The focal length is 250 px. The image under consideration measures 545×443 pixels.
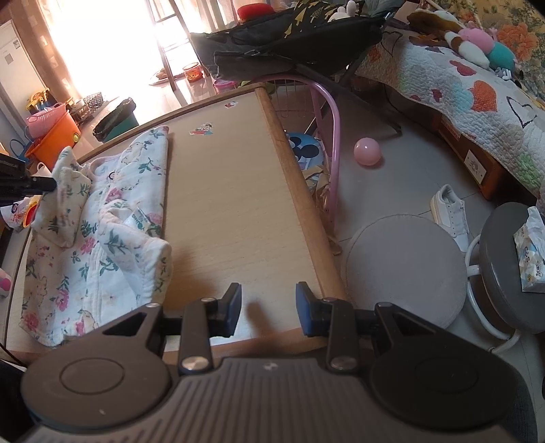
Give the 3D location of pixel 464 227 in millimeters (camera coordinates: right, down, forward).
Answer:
(572, -2, 579)

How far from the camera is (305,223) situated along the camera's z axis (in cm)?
21.1

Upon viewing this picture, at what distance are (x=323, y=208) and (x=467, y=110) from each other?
514mm

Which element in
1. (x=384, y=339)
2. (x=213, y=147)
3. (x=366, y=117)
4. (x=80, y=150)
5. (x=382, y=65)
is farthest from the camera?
(x=80, y=150)

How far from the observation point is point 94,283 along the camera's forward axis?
207mm

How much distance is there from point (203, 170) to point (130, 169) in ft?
0.31

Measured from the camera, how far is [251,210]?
0.23 metres

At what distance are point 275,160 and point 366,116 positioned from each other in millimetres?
970

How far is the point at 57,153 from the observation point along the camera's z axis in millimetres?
1498

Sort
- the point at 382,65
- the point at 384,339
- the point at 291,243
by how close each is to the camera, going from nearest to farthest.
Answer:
the point at 384,339 → the point at 291,243 → the point at 382,65

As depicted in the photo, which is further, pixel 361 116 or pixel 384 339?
pixel 361 116

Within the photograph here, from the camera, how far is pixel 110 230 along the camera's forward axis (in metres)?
0.16

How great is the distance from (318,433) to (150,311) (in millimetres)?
68

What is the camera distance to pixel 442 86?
0.54 meters

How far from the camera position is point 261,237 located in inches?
8.36

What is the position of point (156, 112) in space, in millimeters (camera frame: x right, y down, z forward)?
(-799, -818, 1527)

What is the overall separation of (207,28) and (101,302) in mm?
2269

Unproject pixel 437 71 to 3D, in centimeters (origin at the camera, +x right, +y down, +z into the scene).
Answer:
(51.1, -47.5, 52.7)

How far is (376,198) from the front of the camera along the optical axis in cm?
76.5

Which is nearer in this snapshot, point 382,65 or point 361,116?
point 382,65

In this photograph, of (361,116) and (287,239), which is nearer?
(287,239)

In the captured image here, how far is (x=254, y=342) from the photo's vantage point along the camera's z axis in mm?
159

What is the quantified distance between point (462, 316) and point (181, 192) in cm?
63.4
